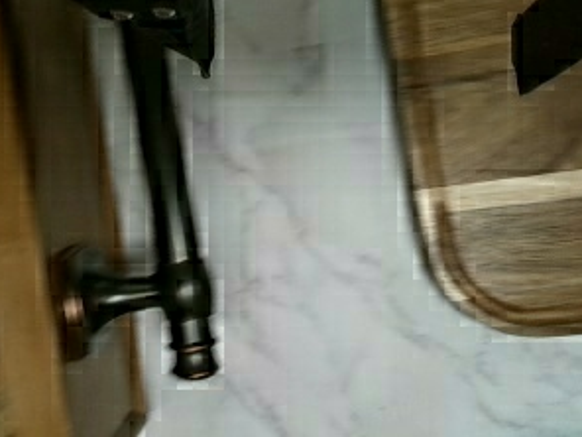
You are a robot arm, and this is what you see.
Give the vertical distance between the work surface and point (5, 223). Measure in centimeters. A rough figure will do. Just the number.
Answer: 13
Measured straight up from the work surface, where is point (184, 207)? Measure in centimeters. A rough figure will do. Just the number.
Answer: 8
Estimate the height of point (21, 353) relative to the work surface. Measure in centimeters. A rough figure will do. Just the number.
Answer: 13
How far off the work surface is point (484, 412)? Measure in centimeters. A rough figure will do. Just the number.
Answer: 0
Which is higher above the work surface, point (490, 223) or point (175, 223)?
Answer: point (175, 223)
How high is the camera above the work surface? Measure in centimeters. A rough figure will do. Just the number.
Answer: 36
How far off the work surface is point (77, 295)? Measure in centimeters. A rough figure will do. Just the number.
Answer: 10
